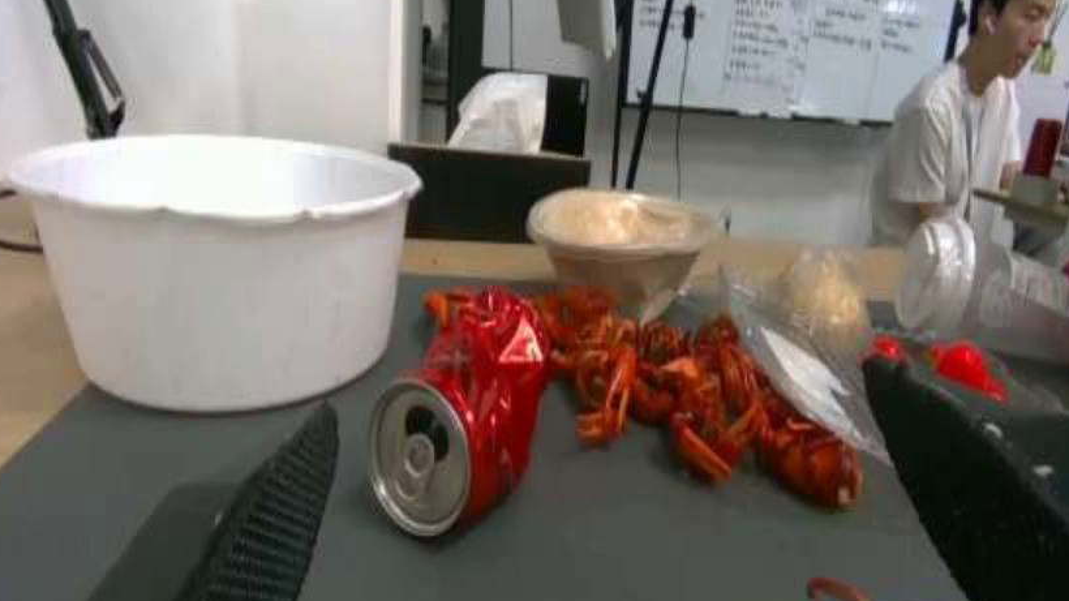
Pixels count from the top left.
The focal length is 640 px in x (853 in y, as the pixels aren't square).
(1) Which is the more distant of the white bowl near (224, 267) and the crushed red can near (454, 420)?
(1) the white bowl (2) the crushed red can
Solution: 1
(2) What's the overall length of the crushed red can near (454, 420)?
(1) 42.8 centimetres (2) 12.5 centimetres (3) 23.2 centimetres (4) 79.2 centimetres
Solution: 2
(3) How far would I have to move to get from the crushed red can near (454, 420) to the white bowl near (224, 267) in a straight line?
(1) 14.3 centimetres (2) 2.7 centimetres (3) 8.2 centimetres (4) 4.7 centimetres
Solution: 1
